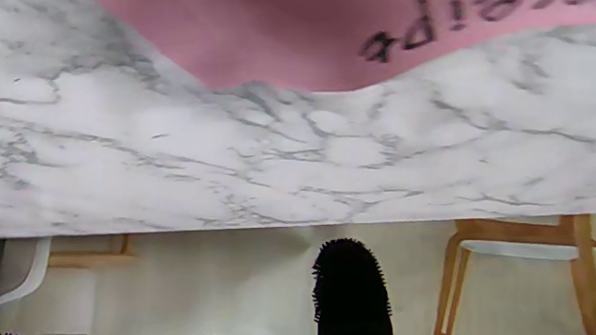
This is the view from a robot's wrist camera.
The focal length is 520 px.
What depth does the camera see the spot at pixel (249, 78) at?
Approximately 17.9 centimeters.

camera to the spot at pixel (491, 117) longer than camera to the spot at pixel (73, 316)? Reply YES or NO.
NO

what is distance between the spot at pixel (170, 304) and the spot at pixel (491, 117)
36.1 centimeters

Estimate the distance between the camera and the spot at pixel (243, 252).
Close to 50.6 centimeters.

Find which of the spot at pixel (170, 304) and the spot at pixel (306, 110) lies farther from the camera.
The spot at pixel (170, 304), by depth.

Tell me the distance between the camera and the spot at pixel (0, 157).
It's 25.0 centimeters away.

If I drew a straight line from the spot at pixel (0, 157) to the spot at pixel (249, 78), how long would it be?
About 15.6 centimeters, straight-line.

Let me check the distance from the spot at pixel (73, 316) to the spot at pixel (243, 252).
Estimated: 17.3 centimeters.

